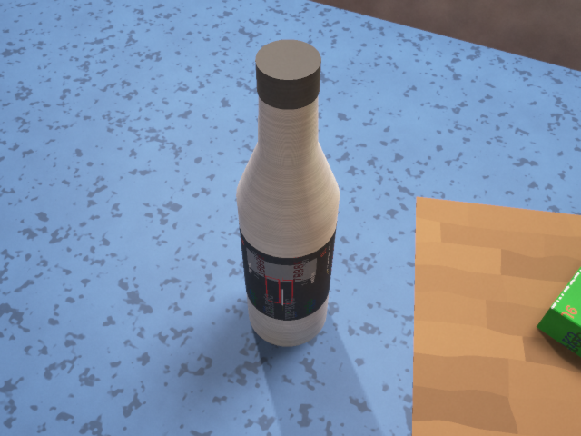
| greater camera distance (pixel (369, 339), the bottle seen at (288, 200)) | pixel (369, 339) |
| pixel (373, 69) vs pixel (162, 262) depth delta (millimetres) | 156 |
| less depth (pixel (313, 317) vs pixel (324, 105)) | pixel (313, 317) |
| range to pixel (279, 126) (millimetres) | 277 |
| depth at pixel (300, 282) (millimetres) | 360 |
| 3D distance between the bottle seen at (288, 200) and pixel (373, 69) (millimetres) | 367 |
